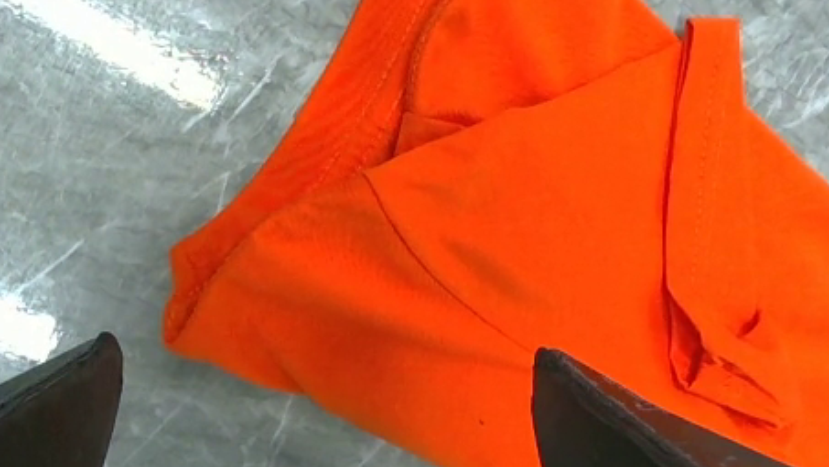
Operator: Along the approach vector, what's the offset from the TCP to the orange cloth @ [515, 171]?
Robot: 0.102 m.
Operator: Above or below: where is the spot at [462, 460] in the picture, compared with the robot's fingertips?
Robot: Below.
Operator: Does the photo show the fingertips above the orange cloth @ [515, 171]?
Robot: Nope.
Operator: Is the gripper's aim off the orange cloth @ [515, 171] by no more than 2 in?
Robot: Nope.
